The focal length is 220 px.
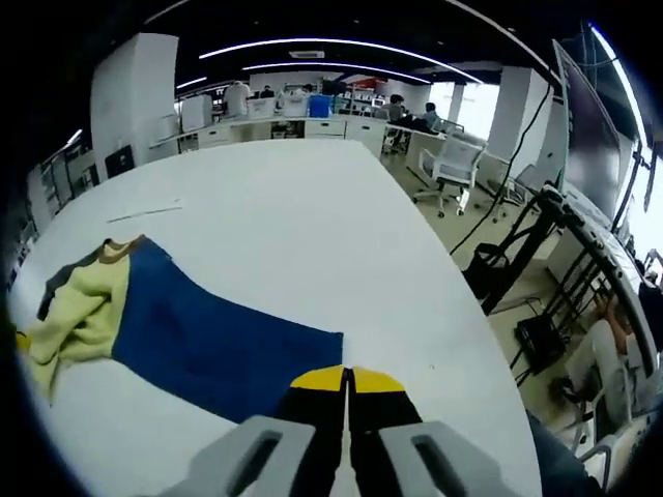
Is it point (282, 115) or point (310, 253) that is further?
point (282, 115)

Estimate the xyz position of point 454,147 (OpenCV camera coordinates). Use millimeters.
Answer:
(1093, -1161, 1708)

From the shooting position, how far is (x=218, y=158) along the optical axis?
0.585 metres

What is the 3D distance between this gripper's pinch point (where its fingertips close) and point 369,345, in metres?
0.050

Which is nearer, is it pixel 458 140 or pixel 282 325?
pixel 282 325

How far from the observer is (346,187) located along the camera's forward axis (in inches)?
16.28

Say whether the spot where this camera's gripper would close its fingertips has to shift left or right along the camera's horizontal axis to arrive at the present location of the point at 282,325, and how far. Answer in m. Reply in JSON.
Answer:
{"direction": "left", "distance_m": 0.064}

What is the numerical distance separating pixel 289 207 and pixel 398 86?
616.6 cm

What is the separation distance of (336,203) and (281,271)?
18.0cm

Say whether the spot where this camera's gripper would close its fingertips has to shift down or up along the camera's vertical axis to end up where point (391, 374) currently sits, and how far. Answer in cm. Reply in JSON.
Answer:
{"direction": "down", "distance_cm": 3.1}

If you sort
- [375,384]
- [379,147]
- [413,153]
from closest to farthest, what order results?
1. [375,384]
2. [379,147]
3. [413,153]

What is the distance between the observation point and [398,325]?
192 millimetres

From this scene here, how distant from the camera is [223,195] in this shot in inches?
14.64

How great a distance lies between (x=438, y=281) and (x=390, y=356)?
11.8cm

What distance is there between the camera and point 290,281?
0.223m

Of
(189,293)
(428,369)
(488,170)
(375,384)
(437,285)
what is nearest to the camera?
(375,384)

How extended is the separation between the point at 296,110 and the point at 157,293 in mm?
2287

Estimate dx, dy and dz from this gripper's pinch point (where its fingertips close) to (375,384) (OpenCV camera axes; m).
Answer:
(0.004, 0.000, -0.037)

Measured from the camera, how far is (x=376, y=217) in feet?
1.093

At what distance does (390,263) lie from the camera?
256mm

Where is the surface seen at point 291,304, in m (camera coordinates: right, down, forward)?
(-0.048, 0.037, 0.201)

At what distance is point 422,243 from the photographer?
0.292 m

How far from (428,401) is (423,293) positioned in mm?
116

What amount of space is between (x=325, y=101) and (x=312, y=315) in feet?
7.599

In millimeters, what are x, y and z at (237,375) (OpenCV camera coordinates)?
(-81, 84, 139)

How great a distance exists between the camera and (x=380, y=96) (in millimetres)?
4237

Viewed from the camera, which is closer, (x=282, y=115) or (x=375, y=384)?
(x=375, y=384)
